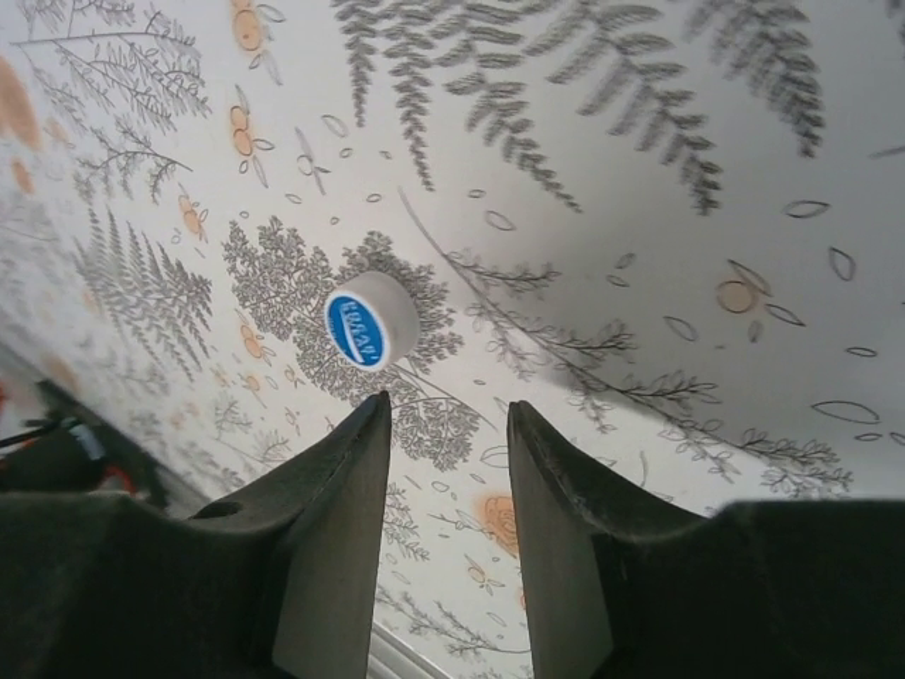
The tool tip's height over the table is 2.5cm.
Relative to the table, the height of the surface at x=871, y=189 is 0.0cm.
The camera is 11.8cm above the table.
